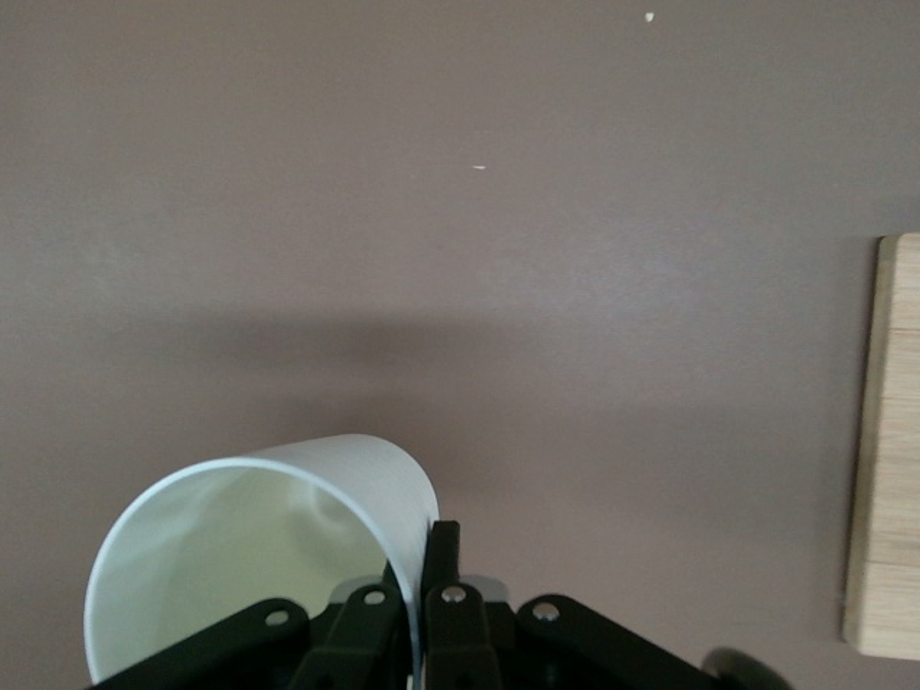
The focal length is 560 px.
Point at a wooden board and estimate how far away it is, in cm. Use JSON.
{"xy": [883, 581], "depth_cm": 31.4}
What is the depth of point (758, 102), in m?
0.311
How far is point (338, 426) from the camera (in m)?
0.336
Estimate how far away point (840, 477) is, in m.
0.319
